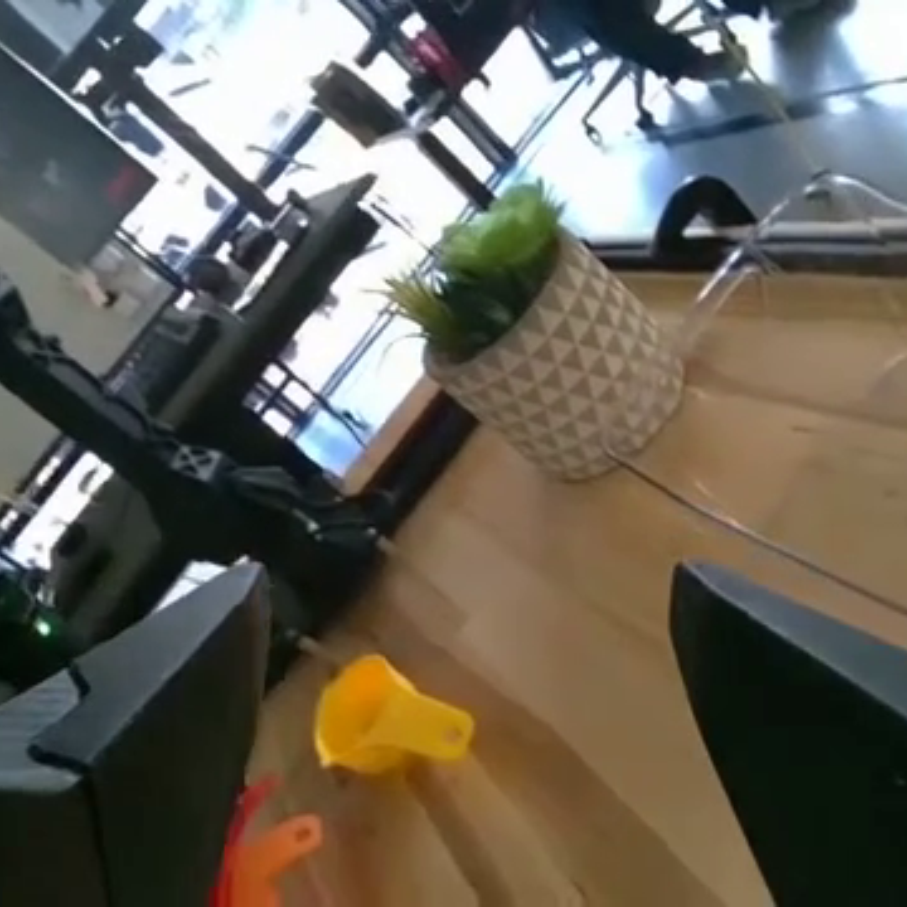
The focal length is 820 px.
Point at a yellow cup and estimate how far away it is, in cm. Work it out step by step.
Position in the image: (381, 721)
Edge pixels: (394, 668), (394, 767)
Apparent span = 767 - 668 = 99 px
Real span ≈ 6.1 cm
Depth = focal length × real span / apparent span = 820 × 6.1 / 99 = 50.5 cm
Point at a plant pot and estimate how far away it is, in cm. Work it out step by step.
Position in the image: (573, 386)
Edge pixels: (501, 434), (633, 298)
Apparent span = √((633 - 501)² + (434 - 298)²) = 190 px
Real span ≈ 12.0 cm
Depth = focal length × real span / apparent span = 820 × 12.0 / 190 = 51.8 cm
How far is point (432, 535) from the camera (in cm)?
67.2
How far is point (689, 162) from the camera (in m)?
2.754
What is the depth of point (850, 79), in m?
2.317
